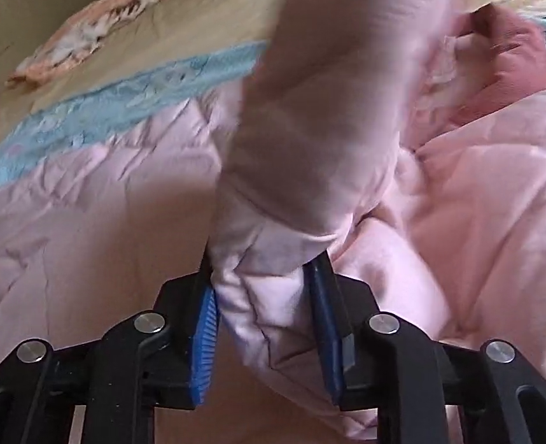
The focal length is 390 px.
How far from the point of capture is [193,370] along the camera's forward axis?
2.89 inches

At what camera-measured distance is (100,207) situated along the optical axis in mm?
273

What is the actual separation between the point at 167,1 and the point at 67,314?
93.0 centimetres

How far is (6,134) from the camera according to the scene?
0.636 meters

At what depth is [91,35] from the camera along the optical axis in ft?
2.722

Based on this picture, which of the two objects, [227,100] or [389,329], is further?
[227,100]

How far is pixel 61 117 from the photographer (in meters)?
0.533

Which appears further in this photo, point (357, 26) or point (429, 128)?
point (429, 128)

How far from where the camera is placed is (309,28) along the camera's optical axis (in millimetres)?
72

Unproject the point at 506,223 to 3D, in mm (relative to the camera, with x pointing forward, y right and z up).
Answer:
(119, 81, -4)

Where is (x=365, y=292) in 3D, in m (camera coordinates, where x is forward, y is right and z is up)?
(0.093, 0.022, -0.018)

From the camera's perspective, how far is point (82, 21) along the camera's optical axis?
0.870m

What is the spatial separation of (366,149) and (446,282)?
7.3 centimetres

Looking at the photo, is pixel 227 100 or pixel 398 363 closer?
pixel 398 363

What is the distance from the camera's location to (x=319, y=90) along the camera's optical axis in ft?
0.249

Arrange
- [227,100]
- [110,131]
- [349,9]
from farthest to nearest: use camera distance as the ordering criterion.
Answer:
[110,131]
[227,100]
[349,9]

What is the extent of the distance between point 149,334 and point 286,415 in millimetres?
92

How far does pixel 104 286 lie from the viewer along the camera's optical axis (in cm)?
22.1

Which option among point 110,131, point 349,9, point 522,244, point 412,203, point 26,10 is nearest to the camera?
point 349,9

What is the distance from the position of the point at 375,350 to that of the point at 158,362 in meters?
0.044

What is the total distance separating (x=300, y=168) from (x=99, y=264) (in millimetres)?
196

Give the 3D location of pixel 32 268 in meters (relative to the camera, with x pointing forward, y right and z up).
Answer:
(0.247, -0.174, -0.041)

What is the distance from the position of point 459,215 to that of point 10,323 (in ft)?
0.901
